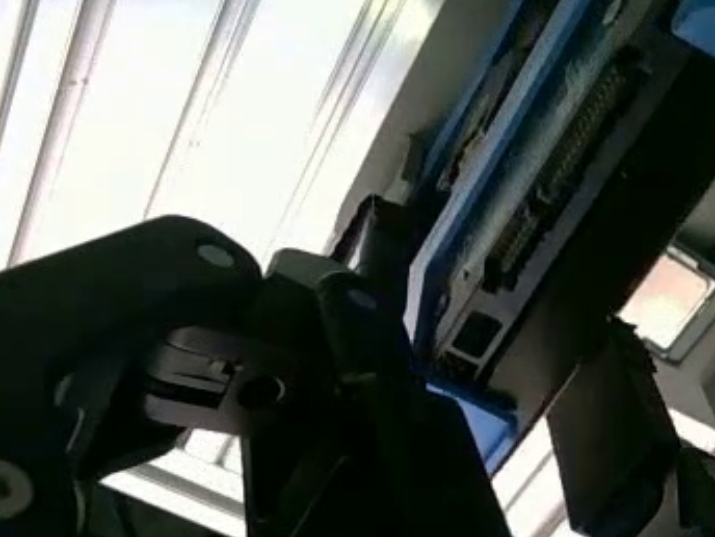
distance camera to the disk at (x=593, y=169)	11.9 centimetres
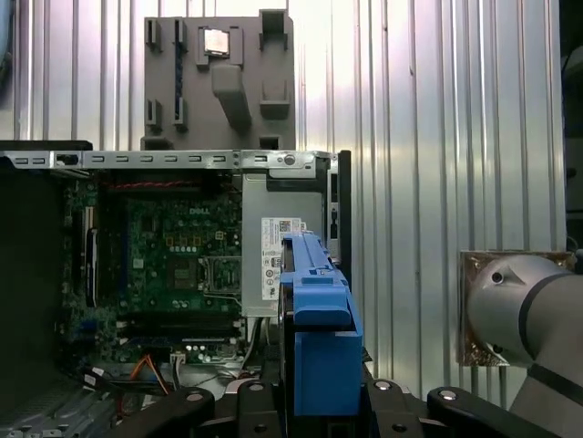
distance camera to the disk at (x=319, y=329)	10.9 centimetres
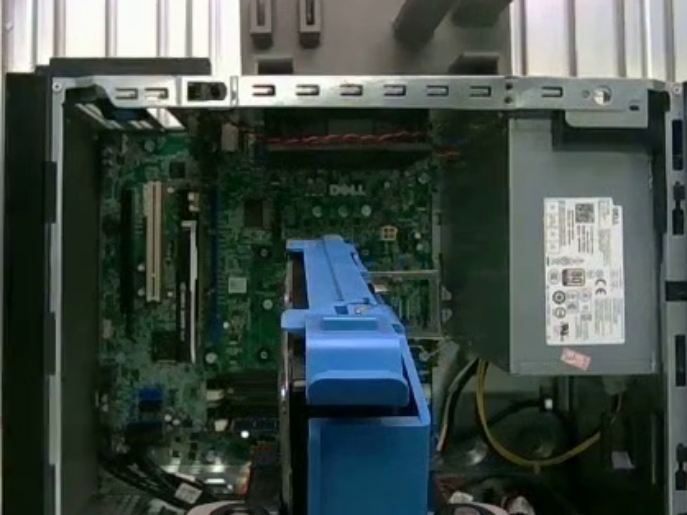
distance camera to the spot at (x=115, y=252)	46.8 centimetres
